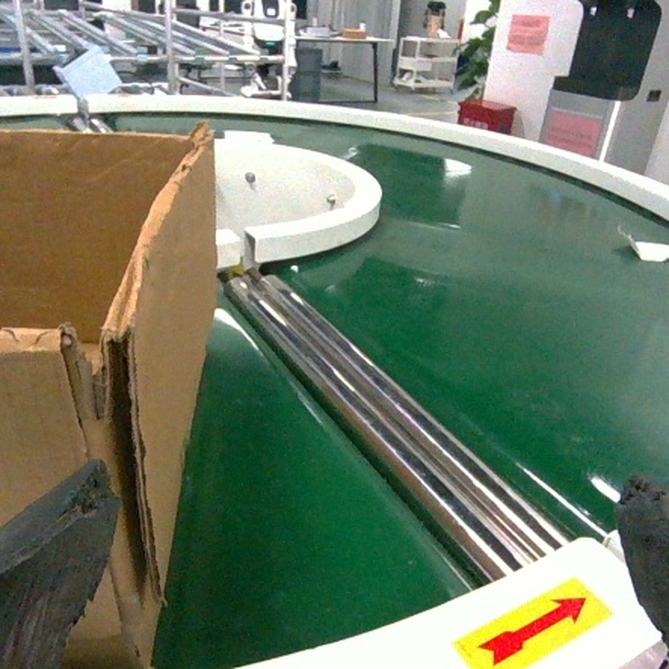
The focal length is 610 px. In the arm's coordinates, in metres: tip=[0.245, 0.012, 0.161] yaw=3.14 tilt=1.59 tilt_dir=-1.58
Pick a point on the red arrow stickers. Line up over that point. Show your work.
Red arrow stickers: pixel (536, 624)
Going straight down, the gripper lands: below the picture
Error right in the picture ≈ 0.106 m
Error up in the picture ≈ 0.107 m
Picture right, in the arm's axes = (cos(yaw), sin(yaw)) = (cos(3.14), sin(3.14)) = (-1.000, 0.002)
Picture up, in the arm's axes = (-sin(yaw), cos(yaw)) = (-0.002, -1.000)
Move = error right * picture right + error up * picture up = 0.106 * (-1.000, 0.002) + 0.107 * (-0.002, -1.000) = (-0.106, -0.107) m
Goal = tip + move = (0.245, 0.012) + (-0.106, -0.107) = (0.139, -0.095) m
Length of the move = sqrt((-0.106)^2 + (-0.107)^2) = 0.151 m
Already lined up (within 0.02 m)? 0.151 >= 0.02, so no
